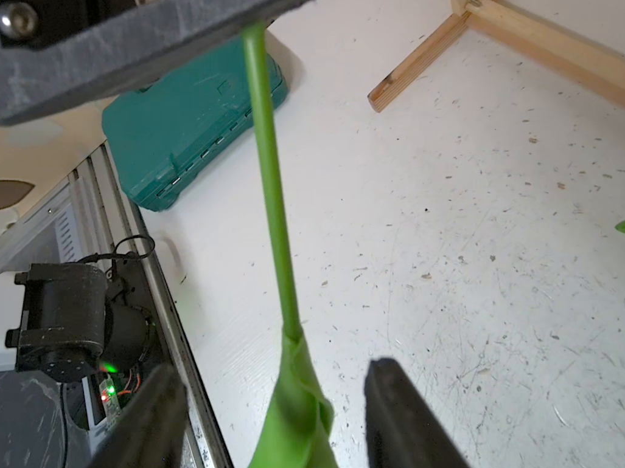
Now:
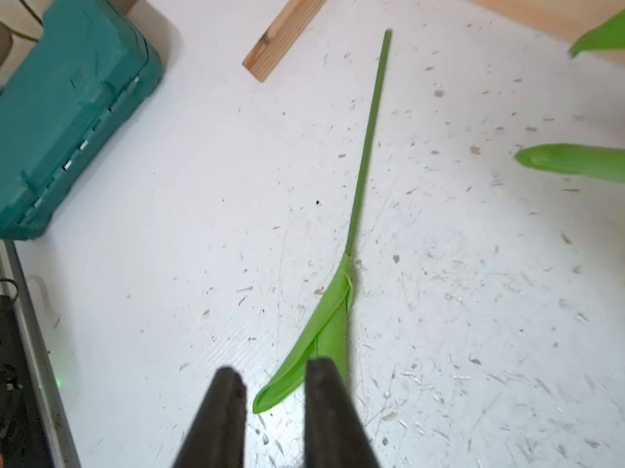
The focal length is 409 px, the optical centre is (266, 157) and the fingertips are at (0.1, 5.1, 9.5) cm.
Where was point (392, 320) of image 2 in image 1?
[487, 302]
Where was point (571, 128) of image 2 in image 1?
out of view
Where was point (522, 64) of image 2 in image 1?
[602, 127]
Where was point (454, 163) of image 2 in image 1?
[543, 193]
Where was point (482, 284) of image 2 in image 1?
[563, 283]
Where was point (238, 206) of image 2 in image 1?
[355, 205]
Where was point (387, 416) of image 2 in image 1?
[481, 370]
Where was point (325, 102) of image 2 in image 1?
[435, 134]
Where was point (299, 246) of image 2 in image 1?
[409, 241]
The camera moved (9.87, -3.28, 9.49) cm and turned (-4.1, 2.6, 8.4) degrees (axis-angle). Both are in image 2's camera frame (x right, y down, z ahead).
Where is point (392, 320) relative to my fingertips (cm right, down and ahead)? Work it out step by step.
In image 1: (487, 302)
Lens distortion: small
With the camera's turn undone = (487, 302) rotated by (4.1, -2.6, -8.4) degrees = (475, 236)
Parallax in y = 236 - 320 = -84 px
Pixels from centre = 236 - 157 = 79 px
Depth = (focal length * move down - pixels from centre * move ahead) / parallax = (409 * (-3.28) - 79 * 9.49) / (-84) = (-1341.52 - 749.71) / (-84) = -2091.23 / (-84) = 24.9 cm
Right of the camera: about 7.7 cm
Down from the camera: about 9.3 cm
Offset = (right, down, depth) - fingertips = (7.7, 9.3, 24.9) - (0.1, 5.1, 9.5) = (7.6, 4.2, 15.4) cm
Between the fingers? no
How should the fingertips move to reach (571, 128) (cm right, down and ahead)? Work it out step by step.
In image 1: out of view, so can't triangulate
Depth: about 23.5 cm
Right of the camera: about 17.5 cm
Down from the camera: about -1.5 cm
Offset = (right, down, depth) - fingertips = (17.5, -1.5, 23.5) - (0.1, 5.1, 9.5) = (17.4, -6.6, 14.0) cm
Between the fingers? no
